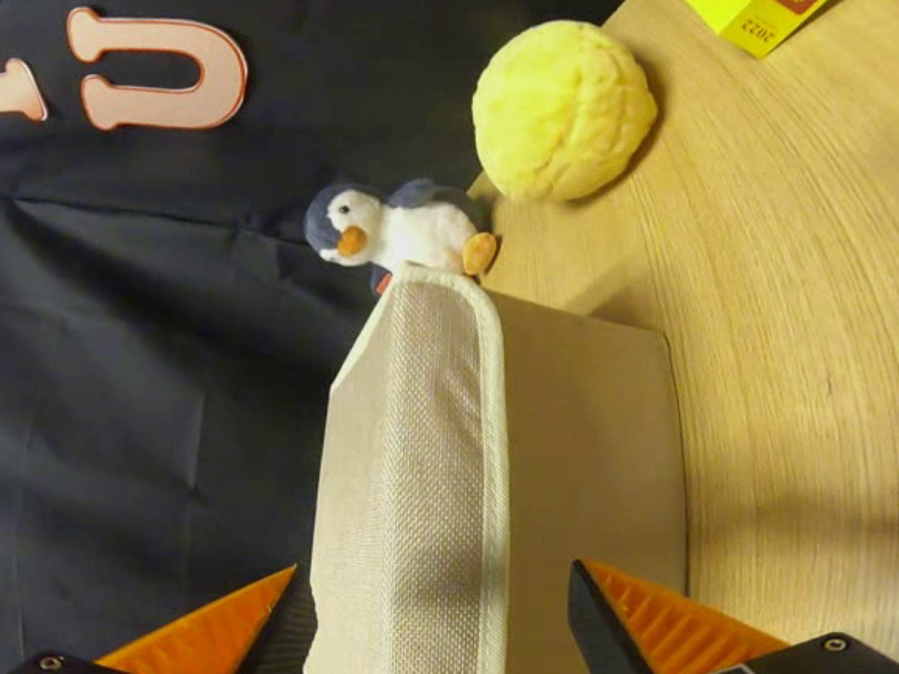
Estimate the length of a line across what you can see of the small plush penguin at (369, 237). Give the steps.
Real size ≈ 20.0 cm
Endpoints: (308, 242), (484, 229)
Apparent size = √((484 − 308)² + (242 − 229)²) = 176 px
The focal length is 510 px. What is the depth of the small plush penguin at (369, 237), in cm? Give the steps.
Distance from the camera = focal length × real size ÷ apparent size = 510 × 20.0 ÷ 176 = 58.0 cm
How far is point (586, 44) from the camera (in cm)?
27.9
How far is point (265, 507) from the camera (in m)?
0.888
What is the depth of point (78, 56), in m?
0.491
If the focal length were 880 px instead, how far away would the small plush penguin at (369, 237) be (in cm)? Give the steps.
Distance from the camera = focal length × real size ÷ apparent size = 880 × 20.0 ÷ 176 = 100.0 cm
